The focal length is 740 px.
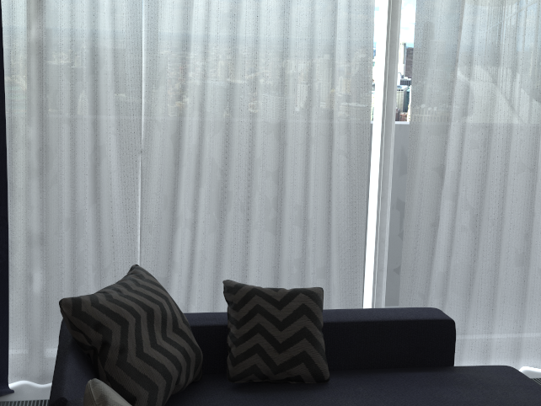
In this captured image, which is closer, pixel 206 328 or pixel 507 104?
pixel 206 328

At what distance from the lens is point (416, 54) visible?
141 inches

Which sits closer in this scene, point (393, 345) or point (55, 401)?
point (55, 401)

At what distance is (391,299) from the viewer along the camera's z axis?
4.02 m

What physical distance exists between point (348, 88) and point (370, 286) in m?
1.05

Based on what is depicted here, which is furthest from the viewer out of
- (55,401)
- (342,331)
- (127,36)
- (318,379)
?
(127,36)

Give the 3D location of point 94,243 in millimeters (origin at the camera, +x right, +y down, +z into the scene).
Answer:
(-817, 190, 3434)

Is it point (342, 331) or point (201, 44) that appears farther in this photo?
point (201, 44)

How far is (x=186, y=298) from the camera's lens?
11.8 feet

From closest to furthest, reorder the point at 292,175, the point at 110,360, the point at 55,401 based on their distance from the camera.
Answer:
the point at 55,401
the point at 110,360
the point at 292,175

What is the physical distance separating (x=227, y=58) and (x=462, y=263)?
1579mm

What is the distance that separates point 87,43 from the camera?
330cm

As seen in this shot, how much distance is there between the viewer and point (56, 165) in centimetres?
337

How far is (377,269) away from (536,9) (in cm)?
151

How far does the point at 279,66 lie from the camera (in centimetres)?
347

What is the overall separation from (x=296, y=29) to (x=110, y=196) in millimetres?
1186

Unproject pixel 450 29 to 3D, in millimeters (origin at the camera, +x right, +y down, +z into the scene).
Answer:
(859, -833, 3575)

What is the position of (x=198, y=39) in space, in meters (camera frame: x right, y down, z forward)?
(-0.34, -0.76, 3.43)

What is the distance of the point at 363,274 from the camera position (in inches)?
153

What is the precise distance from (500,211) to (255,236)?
4.08ft

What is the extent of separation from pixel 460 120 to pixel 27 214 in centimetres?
213

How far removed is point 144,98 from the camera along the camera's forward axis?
3386 mm

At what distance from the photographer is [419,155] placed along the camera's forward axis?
3.69 meters
